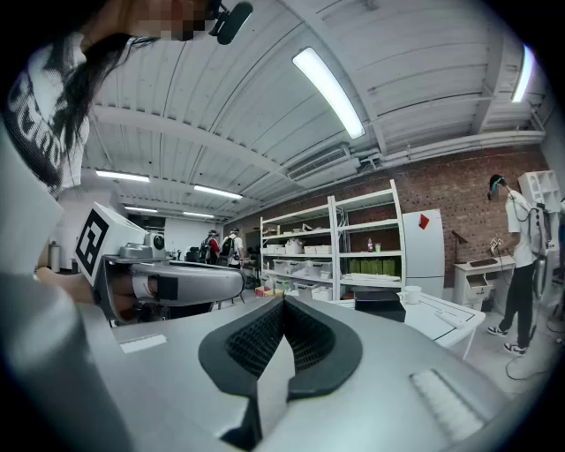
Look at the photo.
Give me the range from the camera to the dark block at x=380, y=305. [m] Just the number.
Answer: 0.577
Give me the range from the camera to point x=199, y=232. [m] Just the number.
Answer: 5.596
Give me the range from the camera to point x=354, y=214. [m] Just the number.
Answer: 2.541
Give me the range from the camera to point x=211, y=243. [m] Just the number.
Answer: 3.203
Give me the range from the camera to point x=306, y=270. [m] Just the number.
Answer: 2.494
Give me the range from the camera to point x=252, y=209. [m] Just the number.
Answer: 5.235
